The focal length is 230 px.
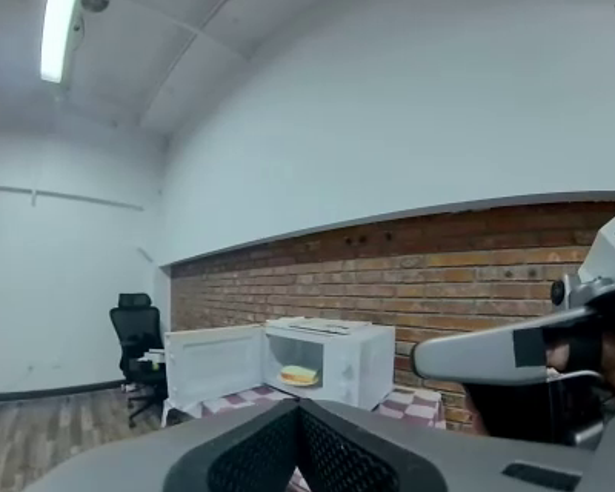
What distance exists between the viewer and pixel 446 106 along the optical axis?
763mm

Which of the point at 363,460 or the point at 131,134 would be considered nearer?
the point at 363,460

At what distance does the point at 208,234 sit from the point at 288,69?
4.138 ft

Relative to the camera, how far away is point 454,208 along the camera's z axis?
75.4cm

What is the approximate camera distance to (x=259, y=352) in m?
0.813

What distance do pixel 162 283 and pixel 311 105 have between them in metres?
2.432

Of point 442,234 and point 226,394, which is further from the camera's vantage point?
point 442,234

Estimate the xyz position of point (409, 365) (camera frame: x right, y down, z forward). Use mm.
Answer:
(420, 467, 819)

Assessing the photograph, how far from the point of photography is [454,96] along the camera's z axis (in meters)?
0.747

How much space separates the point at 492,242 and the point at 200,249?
1.805 metres

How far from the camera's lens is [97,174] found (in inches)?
81.06

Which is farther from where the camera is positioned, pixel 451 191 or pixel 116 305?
pixel 116 305

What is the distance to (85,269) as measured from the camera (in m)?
1.866

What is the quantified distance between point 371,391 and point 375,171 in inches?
31.30

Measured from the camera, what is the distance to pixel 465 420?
0.628 m

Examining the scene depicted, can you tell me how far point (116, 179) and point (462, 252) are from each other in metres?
3.224

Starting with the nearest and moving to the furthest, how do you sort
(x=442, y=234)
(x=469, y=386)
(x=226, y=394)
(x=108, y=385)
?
(x=469, y=386), (x=226, y=394), (x=442, y=234), (x=108, y=385)

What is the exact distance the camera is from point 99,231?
6.666 feet

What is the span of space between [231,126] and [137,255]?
1831 mm

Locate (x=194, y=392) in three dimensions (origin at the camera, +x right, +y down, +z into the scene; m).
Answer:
(-0.370, 0.471, 0.612)

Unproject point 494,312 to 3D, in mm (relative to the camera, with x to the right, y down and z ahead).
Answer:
(660, 210, 676)

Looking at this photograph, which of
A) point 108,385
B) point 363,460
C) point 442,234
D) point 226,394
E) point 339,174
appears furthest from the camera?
point 108,385

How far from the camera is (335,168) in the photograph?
1.028 m
